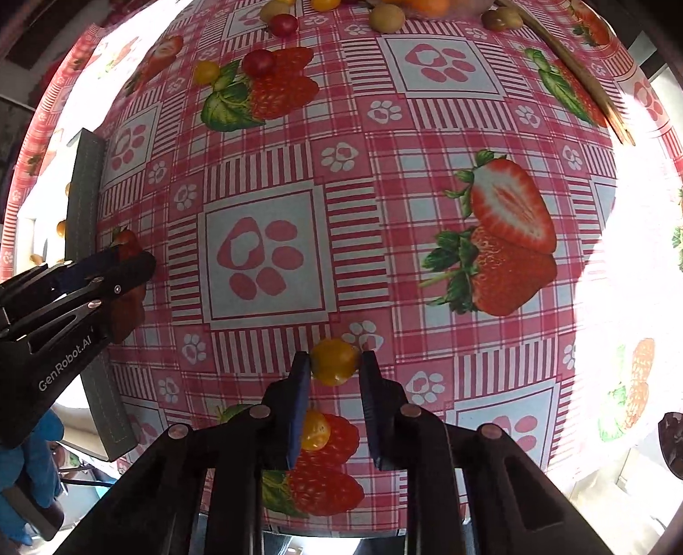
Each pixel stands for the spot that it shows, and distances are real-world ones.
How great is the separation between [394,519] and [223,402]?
0.13 metres

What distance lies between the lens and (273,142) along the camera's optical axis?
13.9 centimetres

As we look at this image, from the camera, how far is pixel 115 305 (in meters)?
0.15

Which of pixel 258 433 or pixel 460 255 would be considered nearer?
pixel 258 433

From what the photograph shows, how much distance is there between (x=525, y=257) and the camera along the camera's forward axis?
0.12 metres

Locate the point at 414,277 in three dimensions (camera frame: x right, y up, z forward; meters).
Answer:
(0.035, 0.000, 0.126)

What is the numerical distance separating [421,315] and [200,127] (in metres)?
0.18

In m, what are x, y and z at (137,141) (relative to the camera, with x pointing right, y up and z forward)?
(-0.167, 0.117, 0.156)

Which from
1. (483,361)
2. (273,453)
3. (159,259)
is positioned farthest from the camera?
(159,259)

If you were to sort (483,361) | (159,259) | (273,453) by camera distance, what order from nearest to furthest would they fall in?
(273,453) < (483,361) < (159,259)

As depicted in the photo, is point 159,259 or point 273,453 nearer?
point 273,453

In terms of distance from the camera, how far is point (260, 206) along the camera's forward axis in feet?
0.45

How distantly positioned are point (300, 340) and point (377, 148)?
107mm

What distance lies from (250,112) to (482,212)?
14.9 cm

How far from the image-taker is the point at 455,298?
12.3cm

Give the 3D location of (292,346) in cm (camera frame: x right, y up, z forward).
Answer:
(-2.5, -3.4, 13.1)

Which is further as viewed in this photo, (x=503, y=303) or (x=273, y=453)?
(x=503, y=303)

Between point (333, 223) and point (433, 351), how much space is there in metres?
0.08

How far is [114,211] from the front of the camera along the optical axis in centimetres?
15.4

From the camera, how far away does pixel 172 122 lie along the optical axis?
15.2 centimetres

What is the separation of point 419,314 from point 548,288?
7.8 centimetres

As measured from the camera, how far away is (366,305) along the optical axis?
0.13 m

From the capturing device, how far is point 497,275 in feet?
0.40
